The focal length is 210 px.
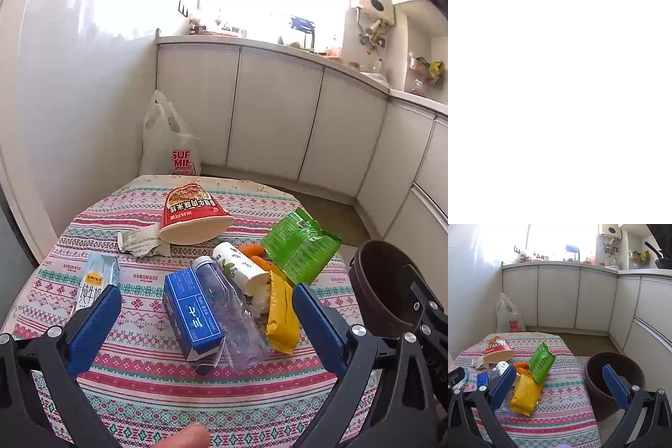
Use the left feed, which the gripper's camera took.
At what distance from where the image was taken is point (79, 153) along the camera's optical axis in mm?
514

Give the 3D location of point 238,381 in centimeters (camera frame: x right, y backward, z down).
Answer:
(2.3, -21.9, 20.2)

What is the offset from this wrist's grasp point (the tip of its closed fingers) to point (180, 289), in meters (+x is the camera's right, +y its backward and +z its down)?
(-0.044, -0.131, 0.047)

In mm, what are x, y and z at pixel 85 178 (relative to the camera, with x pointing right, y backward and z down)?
(-447, -573, -152)

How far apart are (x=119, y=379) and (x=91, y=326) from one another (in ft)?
0.691

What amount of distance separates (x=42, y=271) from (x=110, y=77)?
659 millimetres

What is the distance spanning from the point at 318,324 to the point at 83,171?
715mm

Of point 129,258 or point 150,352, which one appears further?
point 129,258

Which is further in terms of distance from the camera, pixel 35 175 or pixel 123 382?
pixel 35 175

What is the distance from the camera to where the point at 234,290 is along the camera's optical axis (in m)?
0.273

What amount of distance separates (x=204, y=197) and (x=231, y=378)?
1.025 ft

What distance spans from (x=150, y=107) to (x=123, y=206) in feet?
1.949

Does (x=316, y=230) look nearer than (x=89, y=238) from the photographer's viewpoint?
Yes

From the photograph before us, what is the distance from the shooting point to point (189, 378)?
0.704ft

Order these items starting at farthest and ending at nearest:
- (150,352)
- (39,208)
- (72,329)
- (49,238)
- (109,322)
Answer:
(49,238) → (39,208) → (150,352) → (109,322) → (72,329)

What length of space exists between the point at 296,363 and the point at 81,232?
471 millimetres

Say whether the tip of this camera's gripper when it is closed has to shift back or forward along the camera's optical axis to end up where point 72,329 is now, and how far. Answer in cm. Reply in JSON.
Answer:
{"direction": "back", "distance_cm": 6.8}

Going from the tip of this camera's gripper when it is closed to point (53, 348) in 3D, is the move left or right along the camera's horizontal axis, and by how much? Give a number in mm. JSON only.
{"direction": "left", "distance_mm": 48}

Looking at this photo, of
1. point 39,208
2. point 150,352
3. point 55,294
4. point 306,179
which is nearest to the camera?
point 150,352

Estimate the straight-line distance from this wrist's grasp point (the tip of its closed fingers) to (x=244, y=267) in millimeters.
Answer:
160

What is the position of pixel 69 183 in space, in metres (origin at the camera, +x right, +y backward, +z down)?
(-0.454, -0.502, -0.122)

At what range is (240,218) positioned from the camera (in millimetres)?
489

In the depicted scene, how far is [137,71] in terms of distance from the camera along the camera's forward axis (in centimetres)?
67.3

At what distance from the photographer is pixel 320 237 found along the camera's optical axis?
32.7cm

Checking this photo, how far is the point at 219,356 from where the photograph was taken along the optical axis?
0.667 feet

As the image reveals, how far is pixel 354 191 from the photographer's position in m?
1.111

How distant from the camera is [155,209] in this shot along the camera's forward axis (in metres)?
0.477
